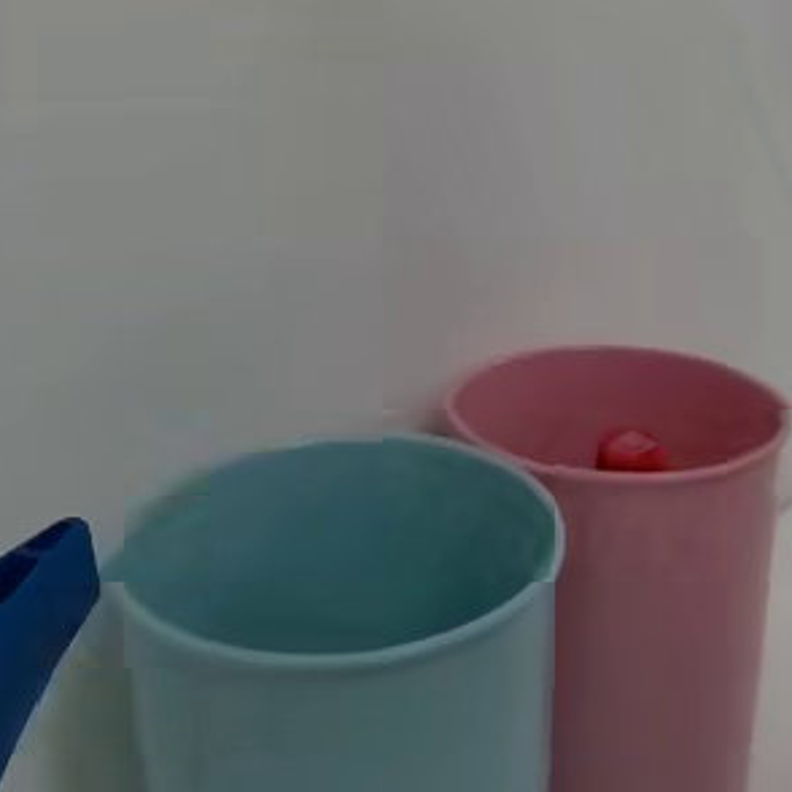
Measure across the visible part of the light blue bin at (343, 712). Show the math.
Actual size ≈ 14.1 cm
Opposite edges: (146, 767), (545, 767)
Apparent size = 545 − 146 = 399 px
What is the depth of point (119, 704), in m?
0.439
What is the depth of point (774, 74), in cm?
71.7
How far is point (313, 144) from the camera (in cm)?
45.8
